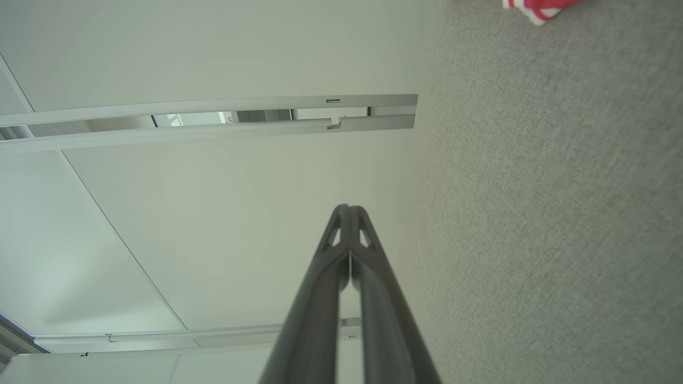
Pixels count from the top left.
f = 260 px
[request] I'd like the distance from the camera to pixel (606, 147).
a: 17.5 cm
b: 11.8 cm
c: 38.5 cm
d: 25.9 cm
[reply] b: 11.8 cm
[request] How far does the camera sit from pixel (255, 308)?
a: 290.6 cm
b: 187.3 cm
c: 120.8 cm
[reply] c: 120.8 cm
[request] From the camera, how far is pixel (502, 288)?
a: 19.7 cm
b: 29.2 cm
c: 13.3 cm
d: 43.3 cm
[reply] a: 19.7 cm
[request] distance camera pixel (160, 94)
a: 100.0 cm
b: 65.3 cm
[reply] b: 65.3 cm
[request] Report the depth value at pixel (204, 221).
a: 206.8 cm
b: 90.5 cm
c: 59.9 cm
d: 136.8 cm
[reply] b: 90.5 cm
[request] Tell me if pixel (204, 324) is beyond 300 cm from the camera.
a: Yes
b: No
[reply] b: No
